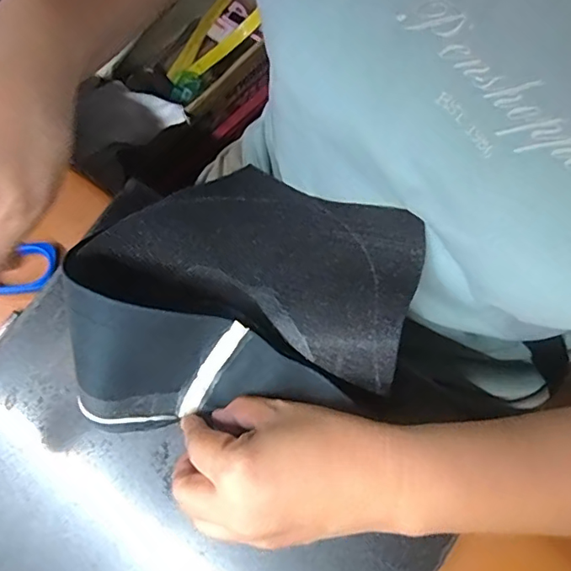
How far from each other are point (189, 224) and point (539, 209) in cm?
21.1

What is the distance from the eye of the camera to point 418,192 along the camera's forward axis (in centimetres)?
28.3

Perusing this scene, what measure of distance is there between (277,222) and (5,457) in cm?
24.1

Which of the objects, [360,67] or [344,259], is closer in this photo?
[360,67]

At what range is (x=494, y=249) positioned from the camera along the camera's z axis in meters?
0.258

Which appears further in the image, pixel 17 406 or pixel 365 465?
pixel 17 406

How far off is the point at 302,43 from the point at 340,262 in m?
0.139

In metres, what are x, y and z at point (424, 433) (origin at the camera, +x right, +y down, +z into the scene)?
(0.072, 0.077, 0.267)

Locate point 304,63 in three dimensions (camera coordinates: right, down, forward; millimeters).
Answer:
(10, -121, 281)

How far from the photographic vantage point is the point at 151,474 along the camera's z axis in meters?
0.330

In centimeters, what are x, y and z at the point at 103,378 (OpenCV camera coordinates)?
(-10.1, 5.2, 28.5)

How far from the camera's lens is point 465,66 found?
230 millimetres

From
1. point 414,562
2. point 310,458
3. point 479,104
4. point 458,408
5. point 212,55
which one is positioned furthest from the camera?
point 212,55

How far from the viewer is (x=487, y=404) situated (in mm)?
457

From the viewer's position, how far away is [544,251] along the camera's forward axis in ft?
0.795

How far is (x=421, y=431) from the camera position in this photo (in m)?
0.268

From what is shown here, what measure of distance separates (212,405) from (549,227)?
22.1 centimetres

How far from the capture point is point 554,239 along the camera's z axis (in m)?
0.237

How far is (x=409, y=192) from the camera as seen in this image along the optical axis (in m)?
0.288

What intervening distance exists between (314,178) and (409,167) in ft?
0.294

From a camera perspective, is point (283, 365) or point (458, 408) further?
point (458, 408)

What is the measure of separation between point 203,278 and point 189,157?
0.482m

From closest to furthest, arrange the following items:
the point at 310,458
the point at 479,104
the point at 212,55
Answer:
the point at 479,104 → the point at 310,458 → the point at 212,55
